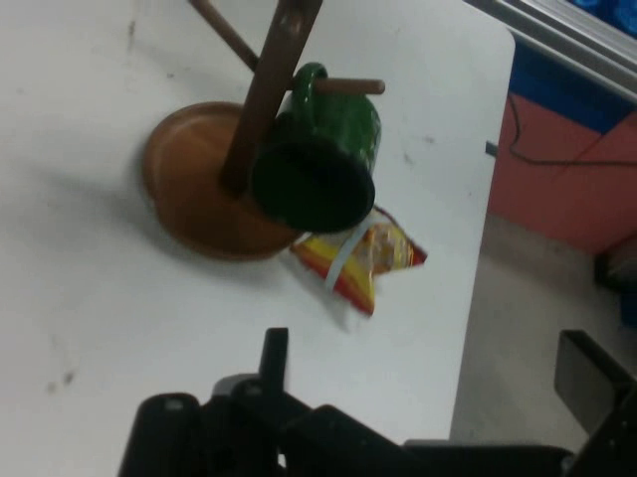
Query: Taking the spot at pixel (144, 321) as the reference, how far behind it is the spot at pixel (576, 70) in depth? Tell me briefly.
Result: Close to 540 mm.
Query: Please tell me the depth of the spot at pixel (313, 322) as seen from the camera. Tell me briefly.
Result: Roughly 481 mm.
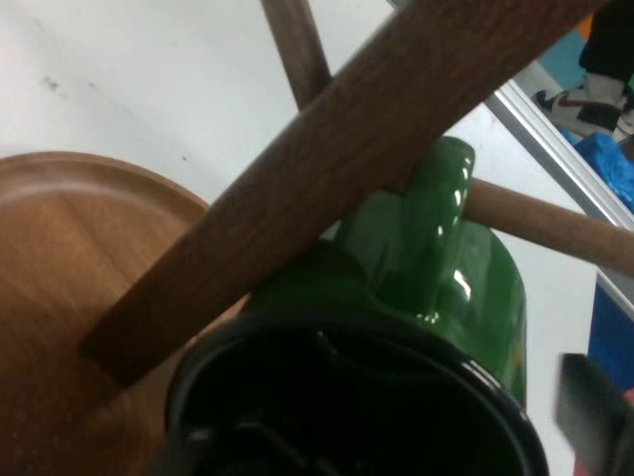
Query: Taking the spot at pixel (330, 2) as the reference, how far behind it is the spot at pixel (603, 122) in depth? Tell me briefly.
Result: Close to 1235 mm.
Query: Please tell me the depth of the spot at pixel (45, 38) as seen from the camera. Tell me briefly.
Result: Roughly 312 mm.
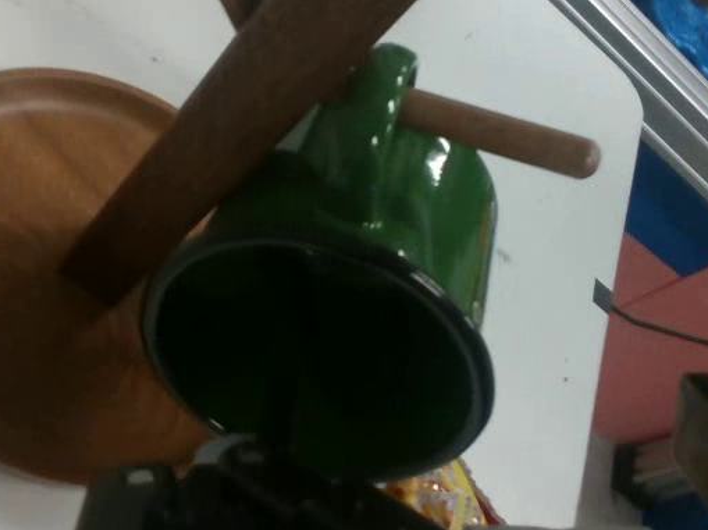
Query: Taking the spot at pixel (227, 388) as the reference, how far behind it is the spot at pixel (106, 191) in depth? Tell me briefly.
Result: Close to 48 mm.
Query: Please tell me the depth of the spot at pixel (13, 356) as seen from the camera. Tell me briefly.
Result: Roughly 253 mm.
